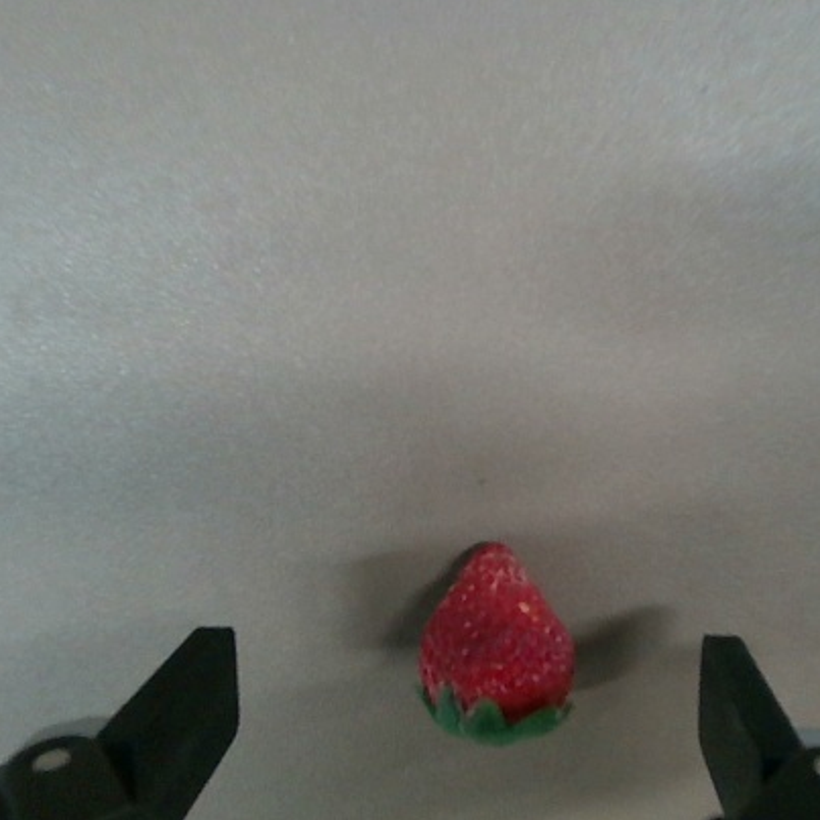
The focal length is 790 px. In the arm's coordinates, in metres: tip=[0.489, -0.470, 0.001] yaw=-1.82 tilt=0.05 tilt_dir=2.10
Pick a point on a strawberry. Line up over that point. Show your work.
Strawberry: pixel (497, 662)
Where the gripper would land: (469, 679)
Offset right in the picture ≈ 0.007 m
Offset up in the picture ≈ 0.011 m
Picture right, in the arm's axes = (cos(yaw), sin(yaw)) = (cos(-1.82), sin(-1.82)) = (-0.247, -0.969)
Picture up, in the arm's axes = (-sin(yaw), cos(yaw)) = (0.969, -0.247)
Move = offset right × picture right + offset up × picture up = 0.007 × (-0.247, -0.969) + 0.011 × (0.969, -0.247) = (0.009, -0.009) m
Target = tip + move = (0.489, -0.470) + (0.009, -0.009) = (0.498, -0.479) m
Length of the move = √(0.009² + (-0.009)²) = 0.013 m
Already lined up (within 0.02 m)? 0.013 < 0.02, so yes
